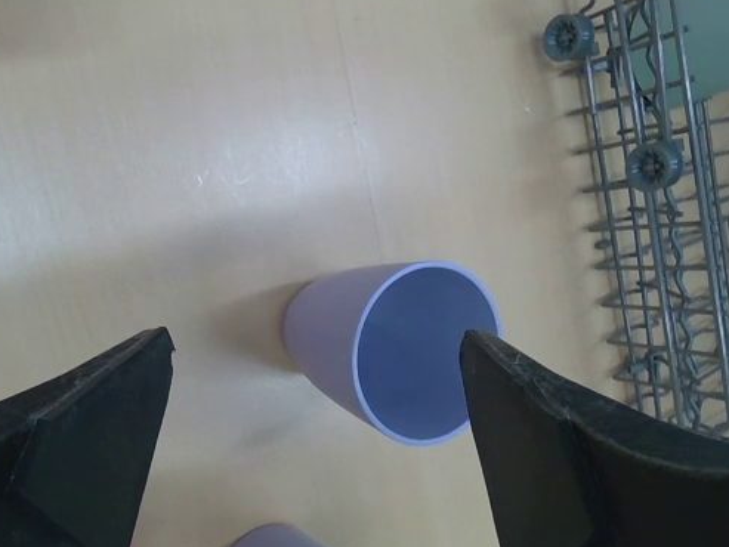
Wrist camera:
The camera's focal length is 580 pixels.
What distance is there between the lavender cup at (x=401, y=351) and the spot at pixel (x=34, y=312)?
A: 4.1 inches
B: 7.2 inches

B

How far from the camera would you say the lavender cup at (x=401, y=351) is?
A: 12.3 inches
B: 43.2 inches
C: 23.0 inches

A

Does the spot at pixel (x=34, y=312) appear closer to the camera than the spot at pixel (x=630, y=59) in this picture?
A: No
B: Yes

B

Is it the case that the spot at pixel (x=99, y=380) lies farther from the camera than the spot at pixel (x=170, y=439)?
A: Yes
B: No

B

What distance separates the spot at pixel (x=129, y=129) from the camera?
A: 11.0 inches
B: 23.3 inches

A

